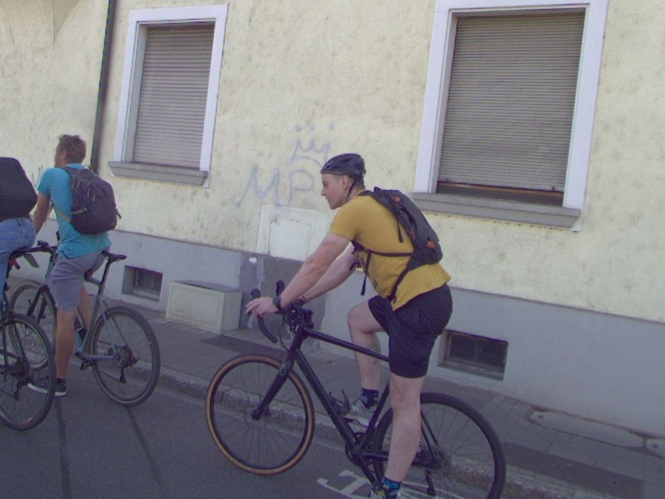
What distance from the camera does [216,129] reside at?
793 centimetres

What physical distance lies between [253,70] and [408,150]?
206 centimetres

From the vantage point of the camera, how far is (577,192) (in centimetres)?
637

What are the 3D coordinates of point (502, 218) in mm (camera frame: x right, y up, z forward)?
(1537, 287, 6565)

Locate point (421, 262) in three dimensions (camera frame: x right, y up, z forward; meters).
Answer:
(0.44, -0.06, 3.61)

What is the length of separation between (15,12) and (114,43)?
189cm

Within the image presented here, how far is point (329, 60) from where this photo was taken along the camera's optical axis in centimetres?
733

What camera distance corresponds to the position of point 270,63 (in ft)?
25.0

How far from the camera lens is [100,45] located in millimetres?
8734

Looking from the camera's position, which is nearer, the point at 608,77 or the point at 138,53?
the point at 608,77

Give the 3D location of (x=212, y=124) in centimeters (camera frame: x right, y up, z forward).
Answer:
(-141, 141, 795)

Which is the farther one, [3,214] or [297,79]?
[297,79]

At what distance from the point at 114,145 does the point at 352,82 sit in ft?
10.9

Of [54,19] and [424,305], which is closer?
[424,305]

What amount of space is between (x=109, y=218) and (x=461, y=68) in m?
3.88

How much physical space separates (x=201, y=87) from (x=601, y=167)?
14.9ft

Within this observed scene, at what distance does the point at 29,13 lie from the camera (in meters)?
9.11

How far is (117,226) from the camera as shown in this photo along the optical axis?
4942 mm

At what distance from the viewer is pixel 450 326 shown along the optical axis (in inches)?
142

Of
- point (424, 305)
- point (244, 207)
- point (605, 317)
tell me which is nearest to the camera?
point (424, 305)

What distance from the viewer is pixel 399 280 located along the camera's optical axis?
3.62 m

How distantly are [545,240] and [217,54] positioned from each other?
410 centimetres

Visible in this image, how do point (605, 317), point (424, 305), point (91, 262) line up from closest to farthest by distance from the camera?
point (424, 305), point (91, 262), point (605, 317)
